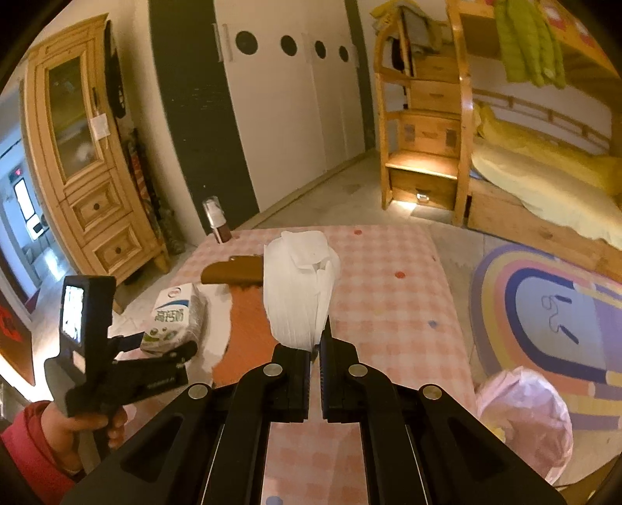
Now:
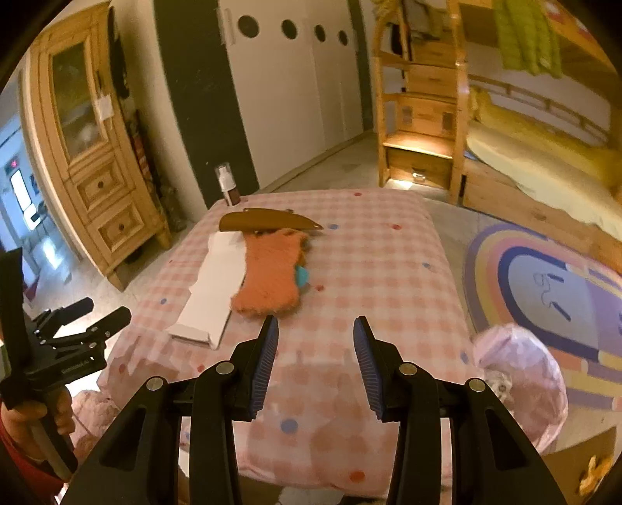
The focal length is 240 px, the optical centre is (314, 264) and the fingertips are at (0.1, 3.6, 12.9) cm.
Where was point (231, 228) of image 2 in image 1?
[215, 281]
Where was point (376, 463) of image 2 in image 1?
out of view
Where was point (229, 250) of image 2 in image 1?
[214, 302]
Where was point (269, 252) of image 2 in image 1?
[257, 310]
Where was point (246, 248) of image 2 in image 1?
[231, 302]
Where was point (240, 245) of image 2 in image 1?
[226, 298]
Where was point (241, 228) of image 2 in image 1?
[226, 281]
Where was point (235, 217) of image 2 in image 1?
[219, 268]
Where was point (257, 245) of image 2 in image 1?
[243, 300]
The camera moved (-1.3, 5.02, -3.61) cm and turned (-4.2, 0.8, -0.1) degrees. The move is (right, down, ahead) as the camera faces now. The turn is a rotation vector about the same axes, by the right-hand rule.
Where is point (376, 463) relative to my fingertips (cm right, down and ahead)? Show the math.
Same point in image 1: out of view, so can't triangulate
Depth by eye ≈ 13.6 cm
Right of the camera ≈ 4.9 cm
Down from the camera ≈ 15.7 cm
Offset = (right, down, depth) - fingertips = (4.9, 15.7, 13.6) - (0.1, 3.6, 12.9) = (4.8, 12.1, 0.7) cm
Would closing now pinch that exact spot? no
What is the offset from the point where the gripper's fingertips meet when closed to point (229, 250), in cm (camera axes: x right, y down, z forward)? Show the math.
Same point in image 1: (214, 302)
Lens distortion: too large to triangulate
Depth by eye ≈ 35.1 cm
Right of the camera ≈ -13.0 cm
Down from the camera ≈ -2.1 cm
Offset = (right, down, depth) - fingertips = (-13.0, -2.1, 35.1) - (0.1, 3.6, 12.9) = (-13.1, -5.7, 22.2) cm
Would closing now pinch that exact spot? no
